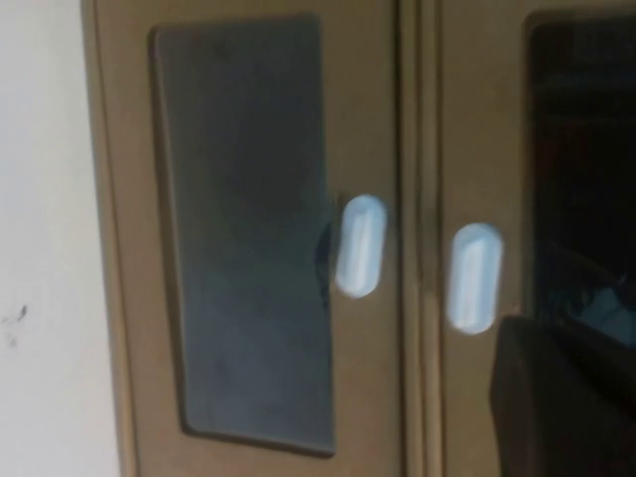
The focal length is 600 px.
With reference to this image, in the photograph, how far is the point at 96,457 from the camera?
27.5 centimetres

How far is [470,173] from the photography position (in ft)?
0.662

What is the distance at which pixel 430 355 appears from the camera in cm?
21.7

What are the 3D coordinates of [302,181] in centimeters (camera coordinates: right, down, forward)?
(-0.3, -2.4, 22.8)

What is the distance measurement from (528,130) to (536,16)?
35 millimetres

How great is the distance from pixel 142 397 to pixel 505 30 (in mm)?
215

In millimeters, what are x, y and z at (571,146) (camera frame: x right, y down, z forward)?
(82, -31, 190)

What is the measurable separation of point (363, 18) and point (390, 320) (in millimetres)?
108

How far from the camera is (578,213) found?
192mm

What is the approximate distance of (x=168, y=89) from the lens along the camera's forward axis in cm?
24.5

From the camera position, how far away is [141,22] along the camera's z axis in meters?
0.245

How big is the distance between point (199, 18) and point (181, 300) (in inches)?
4.56

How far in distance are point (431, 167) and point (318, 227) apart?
48 mm

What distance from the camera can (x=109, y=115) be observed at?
0.259 metres

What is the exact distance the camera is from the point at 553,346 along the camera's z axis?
0.097 meters

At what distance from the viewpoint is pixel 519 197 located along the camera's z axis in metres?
0.198

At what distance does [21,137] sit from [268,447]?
6.28 inches

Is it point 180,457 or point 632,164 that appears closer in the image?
point 632,164

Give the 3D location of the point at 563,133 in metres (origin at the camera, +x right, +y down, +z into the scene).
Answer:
(0.080, -0.035, 0.190)

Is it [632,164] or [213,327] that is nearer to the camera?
[632,164]
